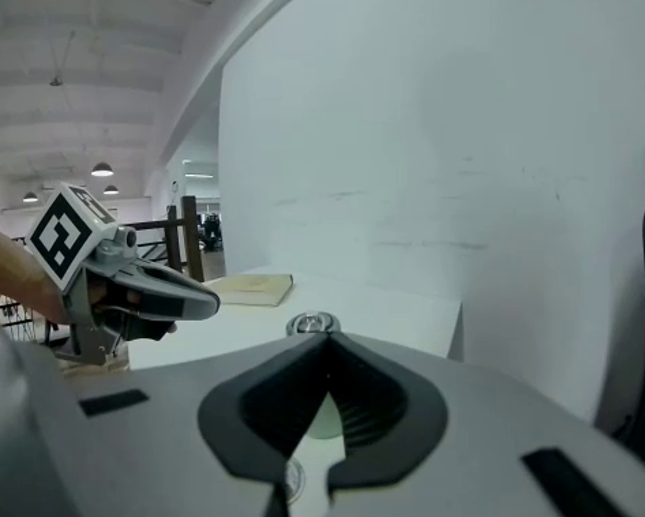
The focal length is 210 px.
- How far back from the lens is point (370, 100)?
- 50.5 cm.
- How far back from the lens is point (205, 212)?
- 467.9 cm.
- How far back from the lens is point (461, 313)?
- 47.1 cm.
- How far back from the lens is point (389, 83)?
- 45.5 cm.
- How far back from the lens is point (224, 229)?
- 132.4 cm.
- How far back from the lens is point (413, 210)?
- 50.7 cm.
